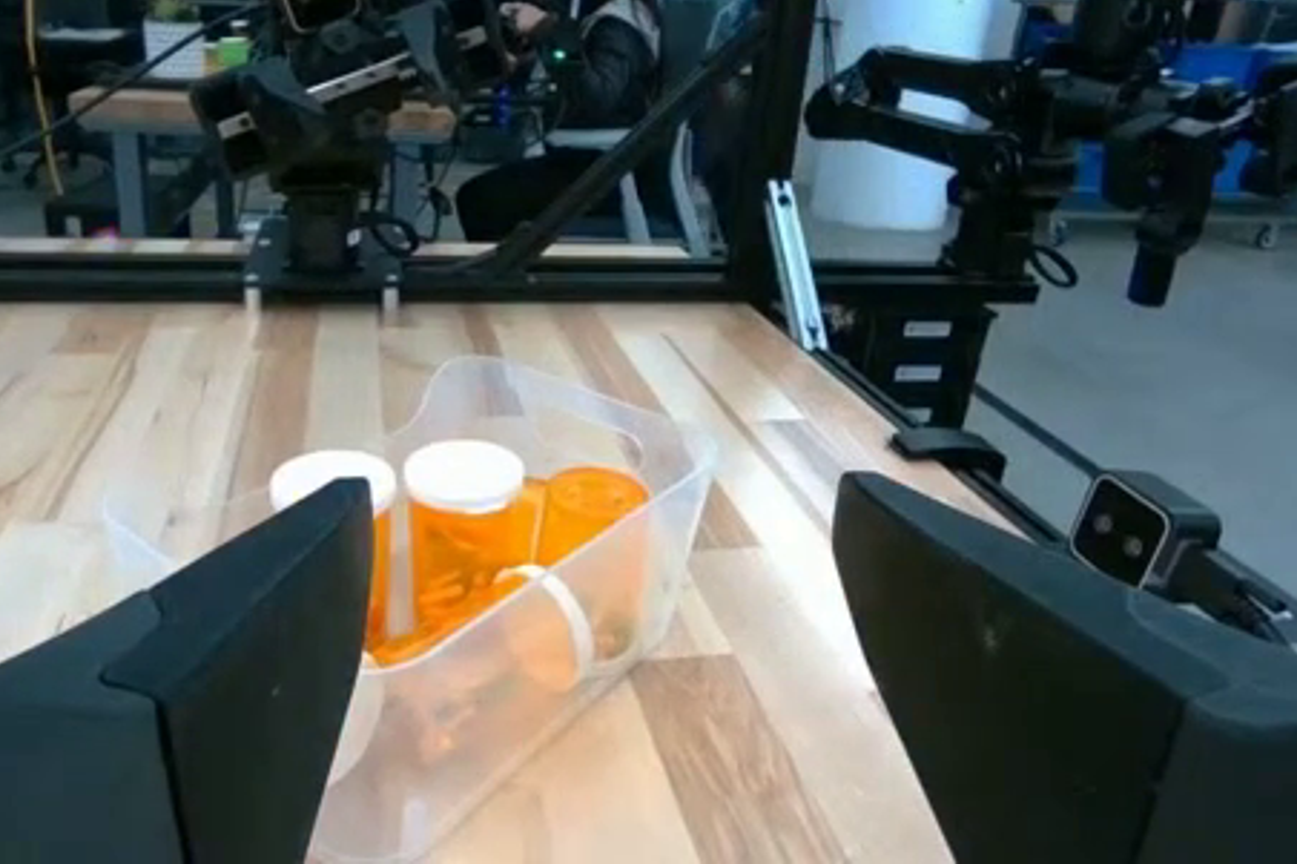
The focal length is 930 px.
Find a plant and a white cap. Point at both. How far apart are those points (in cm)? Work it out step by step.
Plant: at (167, 7), depth ≈ 241.4 cm
White cap: at (460, 475), depth ≈ 36.1 cm
Offset in the image plane ≈ 132.9 cm
Depth offset = 241.4 - 36.1 = 205.3 cm
Distance = √(offset in the image plane² + depth offset²) = √(132.9² + 205.3²) = 244.6 cm
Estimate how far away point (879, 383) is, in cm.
87.6
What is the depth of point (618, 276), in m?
0.826
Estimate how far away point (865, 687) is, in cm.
37.0
